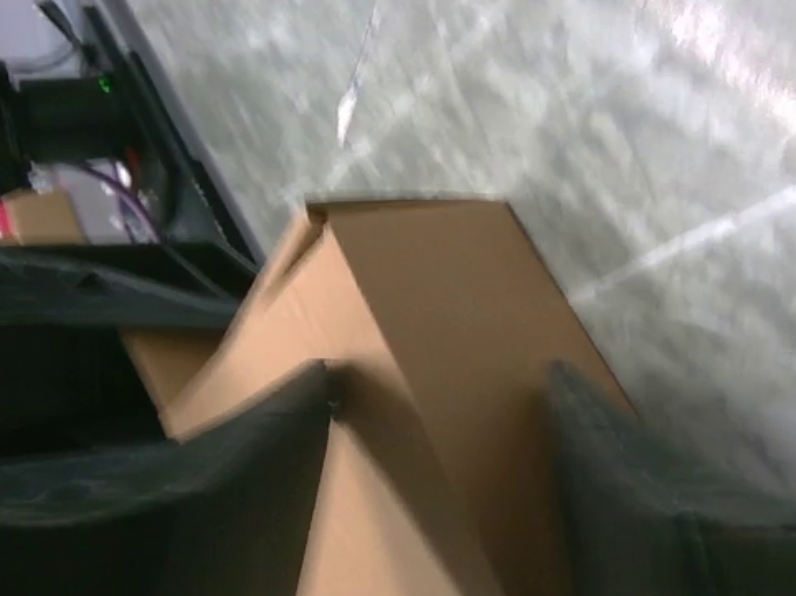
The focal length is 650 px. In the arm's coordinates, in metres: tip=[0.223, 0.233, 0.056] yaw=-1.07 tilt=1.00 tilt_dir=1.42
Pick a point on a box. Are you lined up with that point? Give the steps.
Box: at (436, 583)
Where the gripper would land if lowered straight down: (438, 375)
Offset right in the picture ≈ 0.024 m
Offset up in the picture ≈ -0.030 m
Picture right, in the arm's axes = (cos(yaw), sin(yaw)) = (cos(-1.07), sin(-1.07)) = (0.480, -0.877)
Picture up, in the arm's axes = (-sin(yaw), cos(yaw)) = (0.877, 0.480)
Move = offset right × picture right + offset up × picture up = 0.024 × (0.480, -0.877) + (-0.030) × (0.877, 0.480) = (-0.015, -0.035) m
New position = tip + move = (0.223, 0.233) + (-0.015, -0.035) = (0.208, 0.198) m
Distance to move = √((-0.015)² + (-0.035)²) = 0.038 m
Lined up (within 0.02 m)? 0.038 ≥ 0.02, so no
